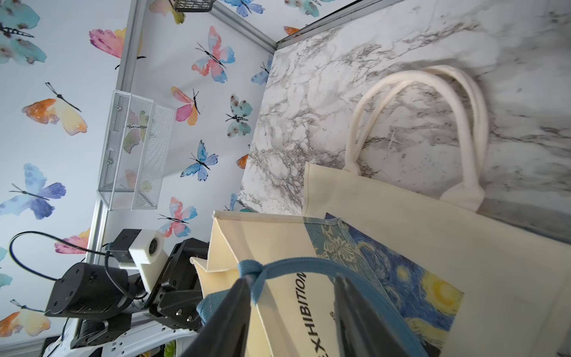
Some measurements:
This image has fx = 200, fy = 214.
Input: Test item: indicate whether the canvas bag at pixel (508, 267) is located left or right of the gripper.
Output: right
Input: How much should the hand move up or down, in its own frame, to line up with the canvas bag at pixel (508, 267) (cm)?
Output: down by 8.7 cm
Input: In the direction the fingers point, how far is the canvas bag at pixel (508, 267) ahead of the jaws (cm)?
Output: 9.0 cm
